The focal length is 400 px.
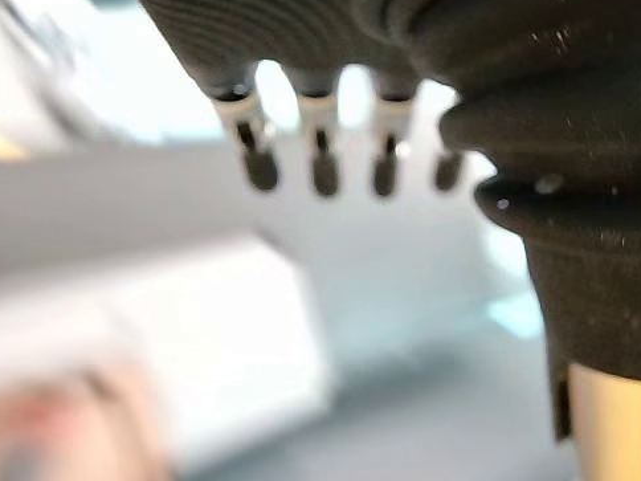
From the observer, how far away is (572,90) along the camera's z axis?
0.05 m

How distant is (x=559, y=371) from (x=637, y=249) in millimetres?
34

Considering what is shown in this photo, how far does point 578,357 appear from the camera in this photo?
6.5 centimetres

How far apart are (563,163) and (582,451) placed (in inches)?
2.22

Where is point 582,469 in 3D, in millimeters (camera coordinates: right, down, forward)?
(52, 46, 74)

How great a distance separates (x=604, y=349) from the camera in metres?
0.06

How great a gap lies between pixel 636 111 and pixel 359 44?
0.06 m

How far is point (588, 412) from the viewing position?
67 millimetres

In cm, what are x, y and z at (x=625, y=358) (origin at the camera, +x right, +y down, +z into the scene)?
(4.8, 1.8, 5.9)

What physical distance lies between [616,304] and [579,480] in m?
0.05

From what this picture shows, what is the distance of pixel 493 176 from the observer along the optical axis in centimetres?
7.0

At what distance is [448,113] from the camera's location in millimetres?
72

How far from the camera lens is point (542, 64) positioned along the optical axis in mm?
55

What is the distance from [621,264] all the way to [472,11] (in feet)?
0.13

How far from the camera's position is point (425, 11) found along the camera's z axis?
6.3cm

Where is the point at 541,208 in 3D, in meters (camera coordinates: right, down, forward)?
(0.033, -0.005, 0.059)

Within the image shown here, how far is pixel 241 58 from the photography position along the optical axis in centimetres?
9.6
